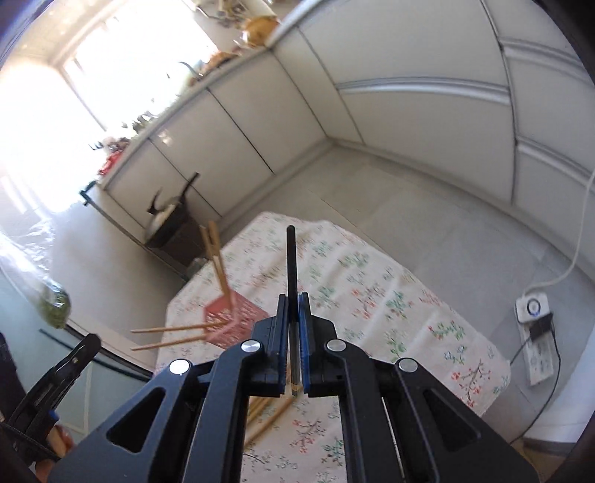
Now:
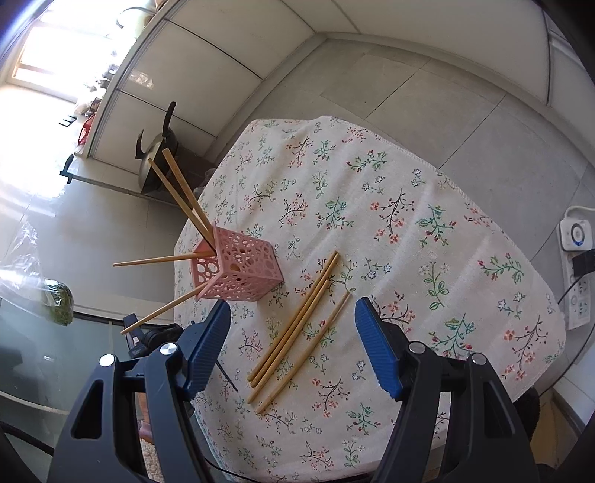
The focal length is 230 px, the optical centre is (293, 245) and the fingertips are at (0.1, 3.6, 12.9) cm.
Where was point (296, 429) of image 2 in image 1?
[272, 466]
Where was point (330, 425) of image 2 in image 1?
[306, 460]
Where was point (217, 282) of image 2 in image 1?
[226, 332]
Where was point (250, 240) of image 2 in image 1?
[255, 308]
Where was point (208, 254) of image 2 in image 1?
[219, 311]
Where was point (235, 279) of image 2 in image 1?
[240, 333]
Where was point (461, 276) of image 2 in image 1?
[416, 338]
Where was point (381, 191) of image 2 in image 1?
[361, 282]
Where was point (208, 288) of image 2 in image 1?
[216, 335]
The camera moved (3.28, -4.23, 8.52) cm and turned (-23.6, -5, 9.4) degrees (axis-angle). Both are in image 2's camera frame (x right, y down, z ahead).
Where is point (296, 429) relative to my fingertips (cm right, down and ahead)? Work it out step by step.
Same point in image 1: (272, 466)
Lens distortion: too large to triangulate
Depth by eye ≈ 23.6 cm
Right of the camera ≈ 0.4 cm
Down from the camera ≈ 24.8 cm
From the fingertips = (right, down, depth) - fingertips = (0.4, 24.8, 23.6) - (0.1, 3.6, 12.9) = (0.3, 21.2, 10.7) cm
Between the fingers? no
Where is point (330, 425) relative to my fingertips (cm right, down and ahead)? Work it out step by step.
Same point in image 1: (306, 460)
Lens distortion: too large to triangulate
Depth by eye ≈ 20.9 cm
Right of the camera ≈ 4.4 cm
Down from the camera ≈ 21.5 cm
From the fingertips = (right, down, depth) - fingertips = (4.4, 21.5, 20.9) - (0.1, 3.6, 12.9) = (4.3, 17.9, 8.0) cm
Between the fingers? no
